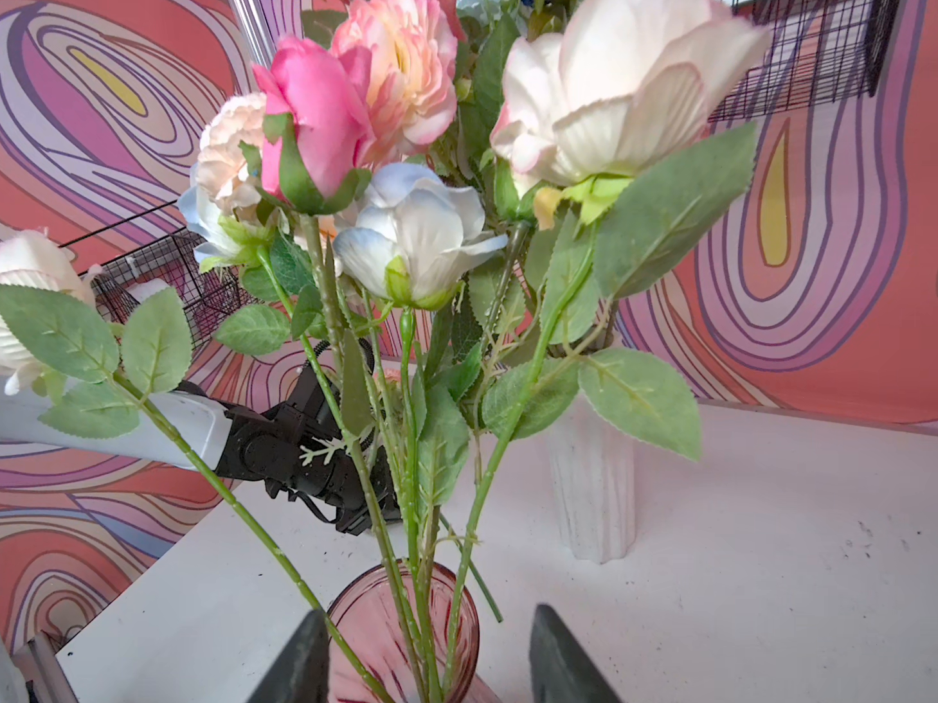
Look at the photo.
Looking down the gripper's axis, how far ahead of the tips is the stem located at column 384, row 696, in inches?
3.5 inches
how much to move the arm left or right and up or down so it lines up with the stem located at column 384, row 696
I need it in inches.
left: 0.8 inches; down: 7.2 inches
Left or right: which way must the jaws travel to line up with the vase located at column 590, row 447?
right
How much farther forward along the gripper's pointing direction is the vase located at column 590, row 447 than the fingertips, in inches?
10.2 inches
